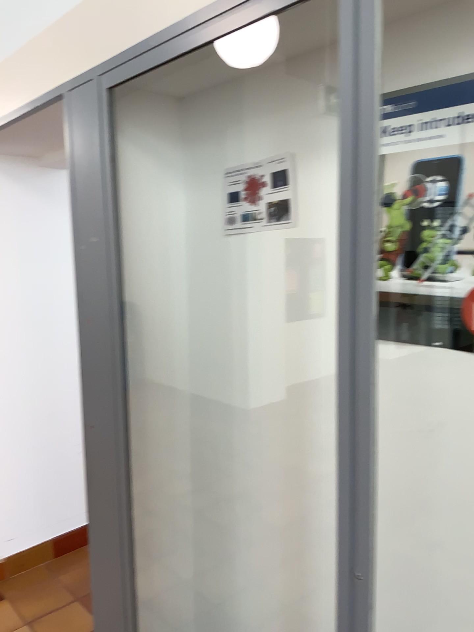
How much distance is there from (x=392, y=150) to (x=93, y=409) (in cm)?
118

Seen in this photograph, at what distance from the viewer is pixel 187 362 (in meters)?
1.90

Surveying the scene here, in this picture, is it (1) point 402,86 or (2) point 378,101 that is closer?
(2) point 378,101

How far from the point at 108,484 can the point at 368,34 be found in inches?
57.5

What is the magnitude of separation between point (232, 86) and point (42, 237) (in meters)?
1.50

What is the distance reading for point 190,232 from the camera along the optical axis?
1.86m

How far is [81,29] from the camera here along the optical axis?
1.57 m

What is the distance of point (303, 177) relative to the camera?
148cm

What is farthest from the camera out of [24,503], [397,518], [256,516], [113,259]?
[24,503]

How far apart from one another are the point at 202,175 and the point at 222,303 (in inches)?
17.5

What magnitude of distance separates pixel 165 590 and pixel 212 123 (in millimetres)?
1652

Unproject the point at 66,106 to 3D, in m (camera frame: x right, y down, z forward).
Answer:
(-0.55, -0.66, 1.70)

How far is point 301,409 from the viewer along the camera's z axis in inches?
62.0

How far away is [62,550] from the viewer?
2904 millimetres

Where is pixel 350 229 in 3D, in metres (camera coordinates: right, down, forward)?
(0.20, -0.14, 0.91)

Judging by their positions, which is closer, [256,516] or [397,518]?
[397,518]

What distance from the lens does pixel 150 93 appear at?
5.57 ft

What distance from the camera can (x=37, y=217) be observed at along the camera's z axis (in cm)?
270

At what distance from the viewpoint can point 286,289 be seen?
1573mm

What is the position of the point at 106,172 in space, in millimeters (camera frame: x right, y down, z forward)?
(-382, -401, 1547)

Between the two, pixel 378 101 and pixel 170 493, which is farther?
pixel 170 493

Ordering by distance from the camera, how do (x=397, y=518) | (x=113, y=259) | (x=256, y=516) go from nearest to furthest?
1. (x=397, y=518)
2. (x=113, y=259)
3. (x=256, y=516)

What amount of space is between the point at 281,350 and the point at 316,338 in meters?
0.15
